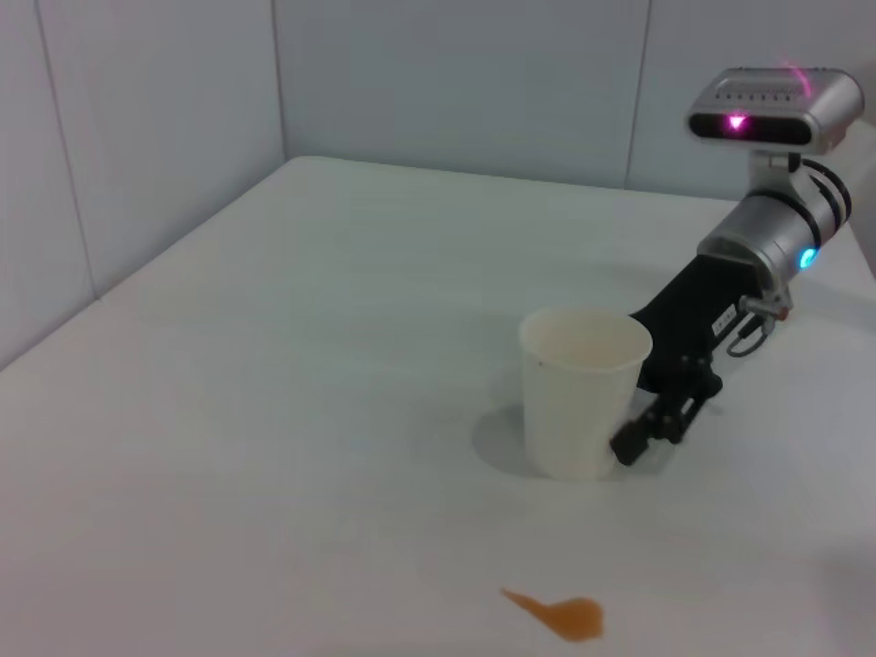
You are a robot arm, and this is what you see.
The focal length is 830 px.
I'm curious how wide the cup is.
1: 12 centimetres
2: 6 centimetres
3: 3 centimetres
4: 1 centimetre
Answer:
2
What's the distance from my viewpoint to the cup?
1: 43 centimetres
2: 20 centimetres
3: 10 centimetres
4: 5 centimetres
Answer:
1
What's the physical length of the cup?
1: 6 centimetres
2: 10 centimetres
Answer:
2
